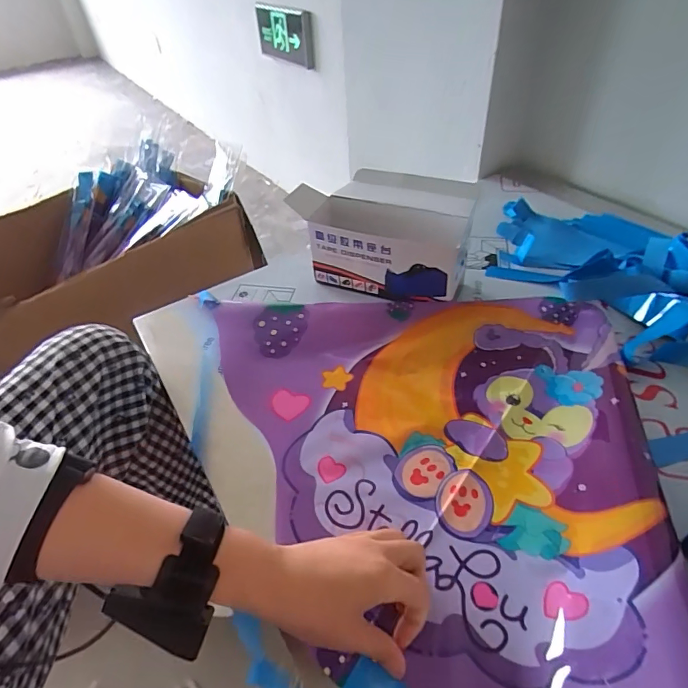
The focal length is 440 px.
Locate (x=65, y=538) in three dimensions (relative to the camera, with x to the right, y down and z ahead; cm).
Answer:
(-16.2, 11.3, 25.8)

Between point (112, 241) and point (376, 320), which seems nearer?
point (376, 320)

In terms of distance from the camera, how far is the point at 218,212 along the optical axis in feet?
3.432

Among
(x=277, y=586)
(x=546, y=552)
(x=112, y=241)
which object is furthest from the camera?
(x=112, y=241)

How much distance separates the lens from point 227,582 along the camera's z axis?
28.6 cm

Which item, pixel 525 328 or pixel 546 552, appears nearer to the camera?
pixel 546 552

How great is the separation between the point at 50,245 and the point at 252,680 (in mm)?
1143

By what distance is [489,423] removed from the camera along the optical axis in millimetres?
478

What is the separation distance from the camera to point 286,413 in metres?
0.508

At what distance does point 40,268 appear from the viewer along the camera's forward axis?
1127mm

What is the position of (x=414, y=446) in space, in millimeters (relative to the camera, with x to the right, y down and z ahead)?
(73, 107, 463)

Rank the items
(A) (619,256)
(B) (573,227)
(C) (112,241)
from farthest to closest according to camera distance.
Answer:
(C) (112,241) → (B) (573,227) → (A) (619,256)

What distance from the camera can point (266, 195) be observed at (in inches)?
76.90

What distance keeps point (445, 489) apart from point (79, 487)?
0.307 metres

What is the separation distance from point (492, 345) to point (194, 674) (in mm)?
706

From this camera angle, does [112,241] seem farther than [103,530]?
Yes

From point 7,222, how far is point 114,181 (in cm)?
28.0

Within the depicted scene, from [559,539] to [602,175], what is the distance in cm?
145.9

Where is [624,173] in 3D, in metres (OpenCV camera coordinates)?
(0.899, -0.545, 1.424)

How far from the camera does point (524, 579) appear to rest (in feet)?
1.191

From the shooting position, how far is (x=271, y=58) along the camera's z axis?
1645mm

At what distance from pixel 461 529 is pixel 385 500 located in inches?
2.86

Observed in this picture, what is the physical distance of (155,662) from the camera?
2.418 feet
